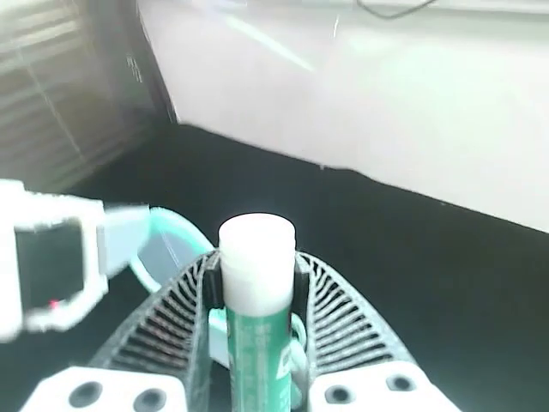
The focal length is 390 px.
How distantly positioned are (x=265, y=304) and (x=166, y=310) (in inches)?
1.15

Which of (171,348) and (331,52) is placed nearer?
(171,348)

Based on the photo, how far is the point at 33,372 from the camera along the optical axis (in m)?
0.462

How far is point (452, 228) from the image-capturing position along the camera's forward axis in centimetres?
49.2

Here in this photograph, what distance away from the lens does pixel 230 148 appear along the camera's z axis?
77.5 cm

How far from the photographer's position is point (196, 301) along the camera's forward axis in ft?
0.348

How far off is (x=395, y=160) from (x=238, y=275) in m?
0.517

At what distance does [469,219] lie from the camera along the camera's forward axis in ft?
1.627

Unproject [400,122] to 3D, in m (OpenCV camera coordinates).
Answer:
(0.178, -0.109, 0.542)

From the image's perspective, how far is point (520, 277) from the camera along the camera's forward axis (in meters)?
0.426

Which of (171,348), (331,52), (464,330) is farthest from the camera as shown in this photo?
(331,52)

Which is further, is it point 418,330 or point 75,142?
point 75,142

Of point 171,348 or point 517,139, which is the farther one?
point 517,139

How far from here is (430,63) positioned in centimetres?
46.6

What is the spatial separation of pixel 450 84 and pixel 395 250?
0.210m

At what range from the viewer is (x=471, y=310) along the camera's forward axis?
1.348 ft

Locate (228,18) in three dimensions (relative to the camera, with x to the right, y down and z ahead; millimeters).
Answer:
(-70, -291, 624)

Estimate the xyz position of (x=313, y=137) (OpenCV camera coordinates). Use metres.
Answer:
(0.071, -0.108, 0.665)

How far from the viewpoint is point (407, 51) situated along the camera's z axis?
474 mm

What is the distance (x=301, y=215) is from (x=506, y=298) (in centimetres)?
27.1

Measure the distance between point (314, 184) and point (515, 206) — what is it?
0.902ft

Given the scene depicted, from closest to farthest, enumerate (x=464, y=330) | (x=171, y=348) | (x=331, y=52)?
(x=171, y=348) < (x=464, y=330) < (x=331, y=52)

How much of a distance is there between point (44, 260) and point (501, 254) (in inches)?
18.17
